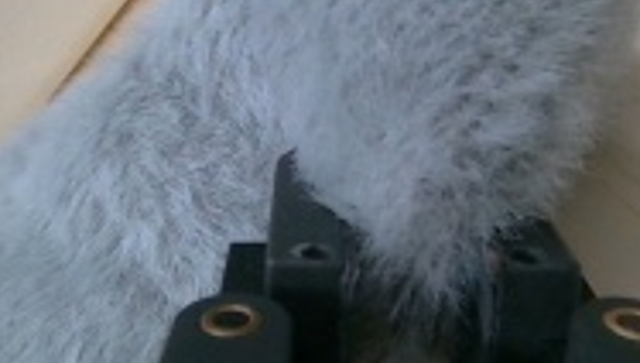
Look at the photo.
Q: Say the depth of pixel (316, 275). (Unit: mm) Answer in JSON.
A: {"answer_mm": 76}
Q: What's the z-distance of pixel (477, 11) from the camera in mm? Answer in JSON.
A: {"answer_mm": 83}
Q: Please report the distance between the lens and pixel (248, 272). (Unit: mm) Answer in JSON.
A: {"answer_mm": 85}
Q: the depth at pixel (467, 111) in mm? Answer in JSON.
A: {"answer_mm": 82}
Q: Depth estimate for pixel (364, 220), please. (Unit: mm) Answer in JSON.
A: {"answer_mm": 85}
Q: Length of the straight line joining pixel (320, 258) and pixel (248, 272) in mm? Answer in JSON.
A: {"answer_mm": 11}
Q: I need the actual distance from pixel (467, 111) to pixel (357, 66), not the on-screen one. (Unit: mm) Answer in JSON.
A: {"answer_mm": 14}
